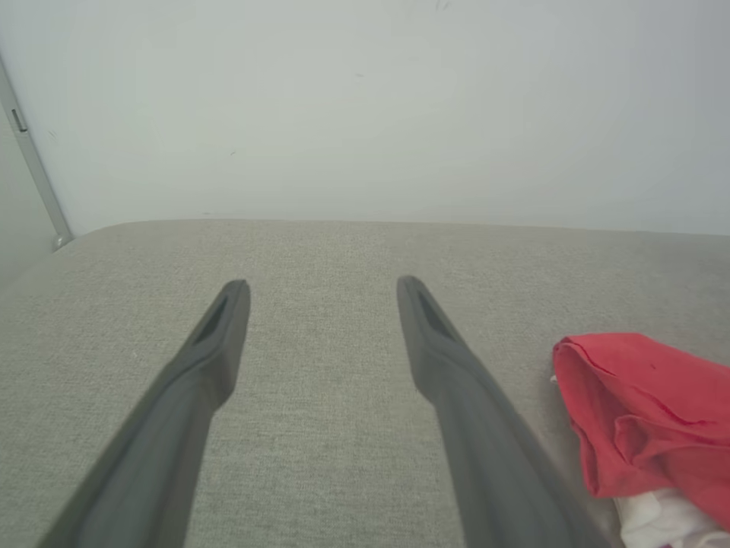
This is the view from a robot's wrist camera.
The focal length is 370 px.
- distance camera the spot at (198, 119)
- 22.6 inches
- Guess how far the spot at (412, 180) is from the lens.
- 24.9 inches
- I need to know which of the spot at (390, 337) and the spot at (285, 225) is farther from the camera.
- The spot at (285, 225)
